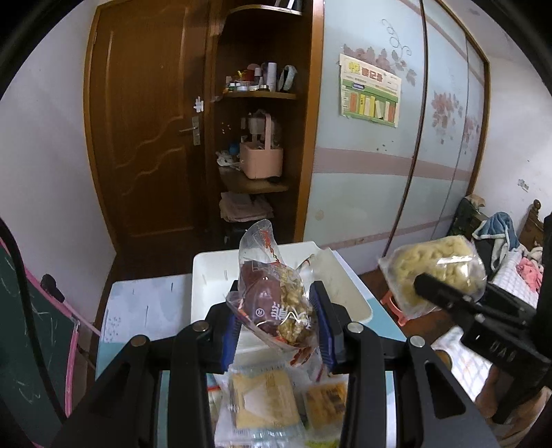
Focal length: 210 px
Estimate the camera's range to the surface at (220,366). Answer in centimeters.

Estimated at 6.2 cm.

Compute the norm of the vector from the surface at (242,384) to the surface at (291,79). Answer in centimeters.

roughly 98.2 cm

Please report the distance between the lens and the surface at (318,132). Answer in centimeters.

Roughly 80.0 cm.

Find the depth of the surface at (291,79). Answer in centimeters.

The camera is 70.4 cm from the surface at (291,79).

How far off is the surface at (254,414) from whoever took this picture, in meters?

Around 0.216 m.

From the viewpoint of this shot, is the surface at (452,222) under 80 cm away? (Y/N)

N

